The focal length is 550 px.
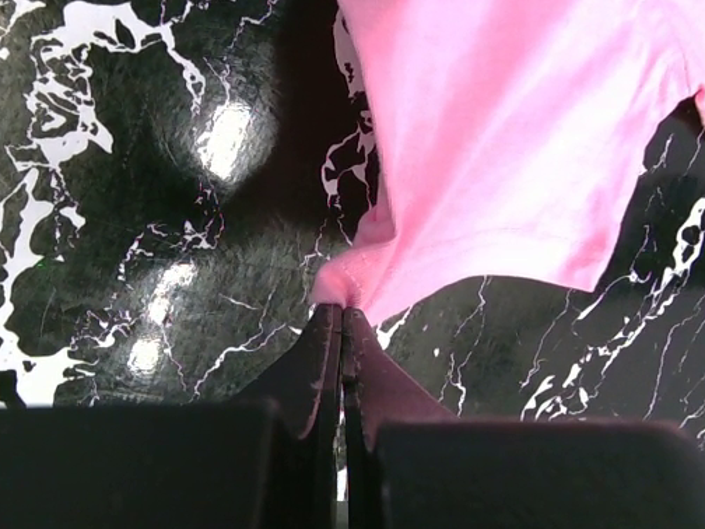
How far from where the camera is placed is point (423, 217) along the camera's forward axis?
0.193m

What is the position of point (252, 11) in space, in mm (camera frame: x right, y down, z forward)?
(-31, -79, 166)

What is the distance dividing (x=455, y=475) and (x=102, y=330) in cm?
17.5

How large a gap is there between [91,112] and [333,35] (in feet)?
0.263

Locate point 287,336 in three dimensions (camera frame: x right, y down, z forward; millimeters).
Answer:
(-25, 28, 212)

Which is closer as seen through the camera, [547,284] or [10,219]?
[10,219]

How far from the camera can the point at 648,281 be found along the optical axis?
29.1 cm

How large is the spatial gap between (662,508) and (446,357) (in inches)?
8.75

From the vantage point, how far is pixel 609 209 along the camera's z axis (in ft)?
0.801

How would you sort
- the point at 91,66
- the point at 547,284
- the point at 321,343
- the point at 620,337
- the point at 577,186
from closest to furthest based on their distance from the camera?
the point at 321,343 < the point at 91,66 < the point at 577,186 < the point at 547,284 < the point at 620,337

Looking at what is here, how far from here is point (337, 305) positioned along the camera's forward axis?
0.142 meters

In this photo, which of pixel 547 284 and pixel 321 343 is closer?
pixel 321 343

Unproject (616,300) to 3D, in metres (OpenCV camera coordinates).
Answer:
(0.138, 0.019, 0.285)

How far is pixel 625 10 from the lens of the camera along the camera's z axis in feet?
0.717

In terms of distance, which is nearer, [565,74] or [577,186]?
[565,74]

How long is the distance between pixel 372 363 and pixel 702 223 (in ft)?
0.891

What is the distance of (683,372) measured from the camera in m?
0.335

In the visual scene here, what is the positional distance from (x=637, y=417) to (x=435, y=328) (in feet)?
0.575

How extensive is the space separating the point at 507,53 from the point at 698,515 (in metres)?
0.189

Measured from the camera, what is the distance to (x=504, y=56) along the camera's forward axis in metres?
0.193

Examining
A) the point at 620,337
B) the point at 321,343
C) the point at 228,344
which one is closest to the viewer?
the point at 321,343

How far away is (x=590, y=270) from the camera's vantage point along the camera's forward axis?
0.251 metres

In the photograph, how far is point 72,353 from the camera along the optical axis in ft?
0.592
